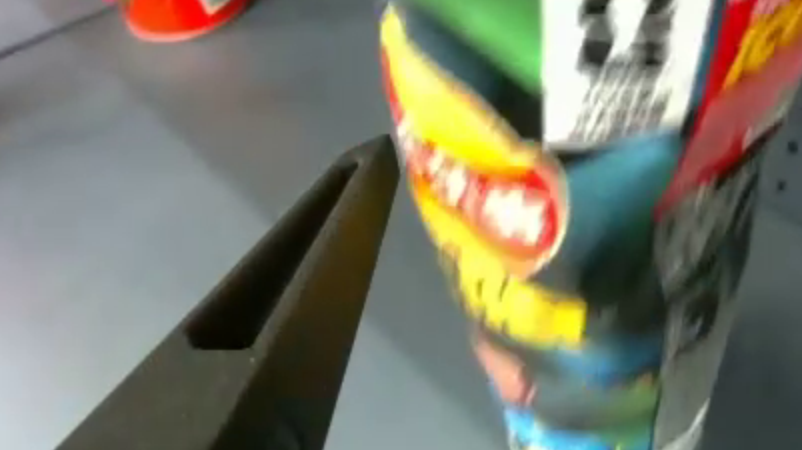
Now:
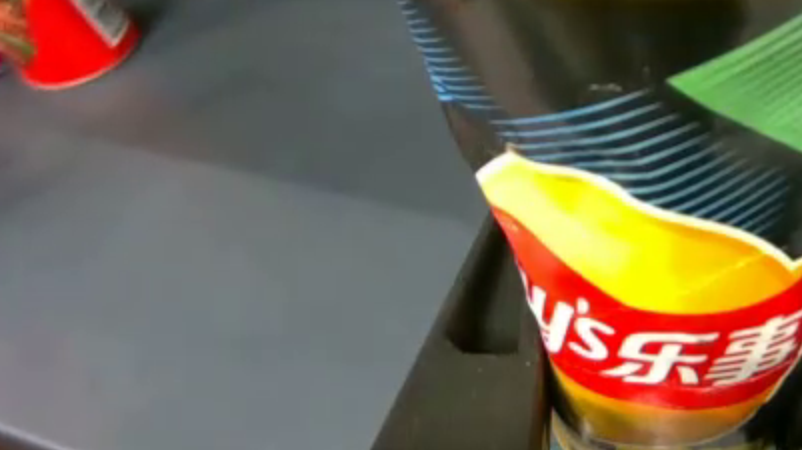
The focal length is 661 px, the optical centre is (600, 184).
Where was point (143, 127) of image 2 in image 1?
[192, 104]
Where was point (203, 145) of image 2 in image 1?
[229, 146]
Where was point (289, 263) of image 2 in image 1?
hidden
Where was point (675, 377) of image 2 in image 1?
moved
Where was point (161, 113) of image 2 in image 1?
[216, 95]
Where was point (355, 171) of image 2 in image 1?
hidden
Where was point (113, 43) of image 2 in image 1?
[211, 9]
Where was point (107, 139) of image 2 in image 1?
[155, 106]
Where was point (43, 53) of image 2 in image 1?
[137, 3]
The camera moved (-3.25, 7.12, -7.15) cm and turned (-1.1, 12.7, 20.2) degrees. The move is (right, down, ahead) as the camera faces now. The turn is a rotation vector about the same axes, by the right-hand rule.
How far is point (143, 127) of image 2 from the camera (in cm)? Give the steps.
Same point in image 1: (192, 104)
Lens distortion: small
Corrected for the turn = (192, 104) rotated by (1.1, -12.7, -20.2) degrees = (-50, 278)
Shift in x = -50 − 143 = -193 px
Pixels from centre = -50 − 600 = -650 px
Depth = (focal length × move right − pixels from centre × move ahead) / shift = (661 × (-3.25) − (-650) × (-7.15)) / (-193) = (-2148.25 − 4647.5) / (-193) = -6795.75 / (-193) = 35.2 cm
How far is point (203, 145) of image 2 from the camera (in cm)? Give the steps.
Same point in image 1: (229, 146)
Lens distortion: small
Corrected for the turn = (229, 146) rotated by (1.1, -12.7, -20.2) degrees = (18, 307)
Shift in x = 18 − 203 = -185 px
Pixels from centre = 18 − 600 = -582 px
Depth = (focal length × move right − pixels from centre × move ahead) / shift = (661 × (-3.25) − (-582) × (-7.15)) / (-185) = (-2148.25 − 4161.3) / (-185) = -6309.55 / (-185) = 34.1 cm
